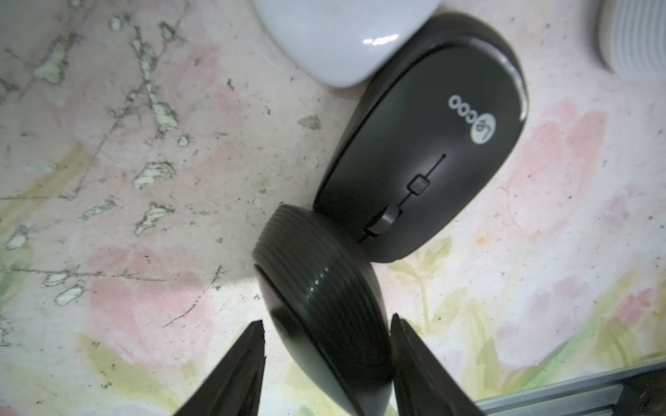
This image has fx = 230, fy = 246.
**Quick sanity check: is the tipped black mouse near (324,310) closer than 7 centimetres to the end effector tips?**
Yes.

